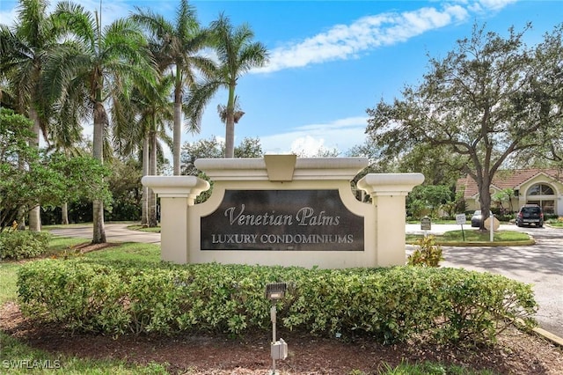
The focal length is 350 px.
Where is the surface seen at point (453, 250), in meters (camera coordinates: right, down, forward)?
(7.11, 2.60, 14.39)

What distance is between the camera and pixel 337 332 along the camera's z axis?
4.12 metres

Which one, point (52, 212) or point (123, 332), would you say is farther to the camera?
point (52, 212)

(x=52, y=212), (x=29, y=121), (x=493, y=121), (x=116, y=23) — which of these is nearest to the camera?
(x=29, y=121)

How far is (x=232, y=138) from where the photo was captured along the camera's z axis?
1989cm

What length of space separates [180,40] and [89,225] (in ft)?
71.4

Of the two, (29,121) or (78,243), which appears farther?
(78,243)

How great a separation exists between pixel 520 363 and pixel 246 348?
3.01m

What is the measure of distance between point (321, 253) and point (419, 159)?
16.9 m

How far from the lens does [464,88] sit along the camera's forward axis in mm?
18000

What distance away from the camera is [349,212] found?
568 cm

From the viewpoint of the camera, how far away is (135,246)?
13.9 metres

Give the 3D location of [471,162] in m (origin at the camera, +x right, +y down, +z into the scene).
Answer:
(13.10, -1.73, 24.03)

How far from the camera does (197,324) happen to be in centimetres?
420

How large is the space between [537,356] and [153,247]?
12.6 meters

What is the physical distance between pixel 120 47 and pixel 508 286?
14.1m

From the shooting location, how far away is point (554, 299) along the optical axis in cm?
661

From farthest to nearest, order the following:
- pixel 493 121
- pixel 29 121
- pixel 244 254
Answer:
1. pixel 493 121
2. pixel 29 121
3. pixel 244 254

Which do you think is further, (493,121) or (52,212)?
(52,212)

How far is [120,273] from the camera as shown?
4465mm

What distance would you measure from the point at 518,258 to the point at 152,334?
40.5ft

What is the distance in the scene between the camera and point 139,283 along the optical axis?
407 centimetres

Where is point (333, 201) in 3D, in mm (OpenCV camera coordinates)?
(856, 223, 5688)
